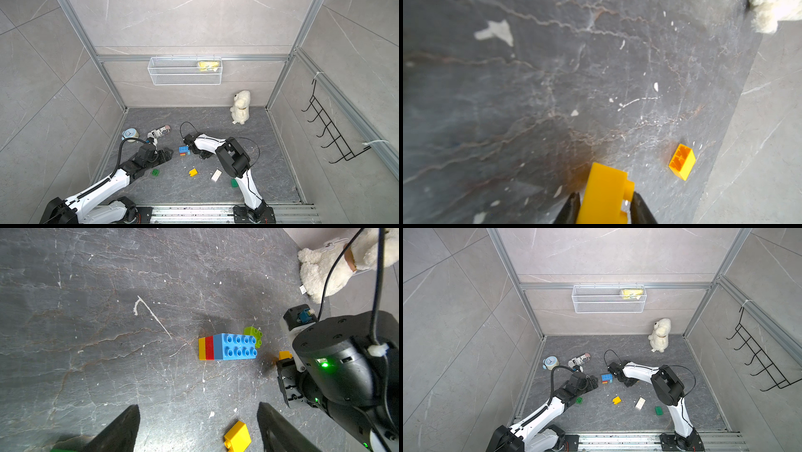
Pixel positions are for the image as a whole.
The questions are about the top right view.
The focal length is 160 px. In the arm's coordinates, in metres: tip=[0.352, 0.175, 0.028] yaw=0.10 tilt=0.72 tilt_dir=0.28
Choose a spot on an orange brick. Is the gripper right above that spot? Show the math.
Orange brick: at (603, 203)
Going straight down, the gripper lands at: (608, 200)
Offset right in the image ≈ -0.009 m
Offset up in the image ≈ 0.011 m
Image right, in the arm's axes = (cos(yaw), sin(yaw)) = (cos(0.10), sin(0.10)) = (0.995, 0.100)
Image up, in the arm's axes = (-sin(yaw), cos(yaw)) = (-0.100, 0.995)
Move = offset right × image right + offset up × image up = -0.009 × (0.995, 0.100) + 0.011 × (-0.100, 0.995) = (-0.010, 0.010) m
Goal = tip + move = (0.352, 0.175) + (-0.010, 0.010) = (0.342, 0.185) m
Length of the move = √((-0.010)² + 0.010²) = 0.014 m
Lined up (within 0.02 m)? 0.014 < 0.02, so yes
